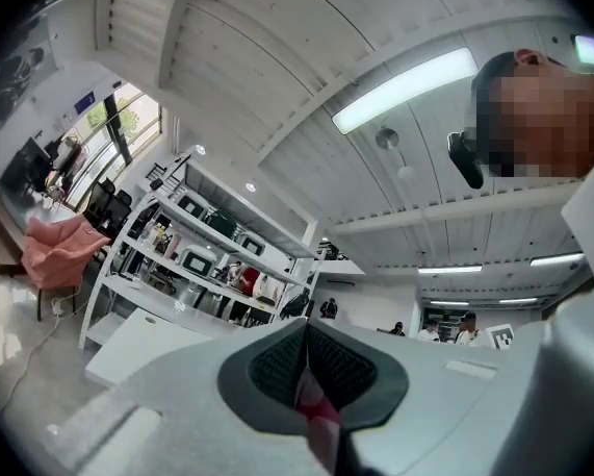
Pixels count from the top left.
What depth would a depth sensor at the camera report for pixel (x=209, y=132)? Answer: 6.3 ft
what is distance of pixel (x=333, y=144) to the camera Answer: 5.9 ft
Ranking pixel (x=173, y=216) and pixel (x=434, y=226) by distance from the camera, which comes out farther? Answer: pixel (x=434, y=226)
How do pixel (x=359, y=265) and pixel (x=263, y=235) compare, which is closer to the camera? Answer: pixel (x=263, y=235)
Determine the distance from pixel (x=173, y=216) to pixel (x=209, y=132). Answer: 4.4 ft
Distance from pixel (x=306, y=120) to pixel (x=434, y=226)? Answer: 8.5 ft
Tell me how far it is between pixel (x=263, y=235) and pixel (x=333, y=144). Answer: 5.1 ft
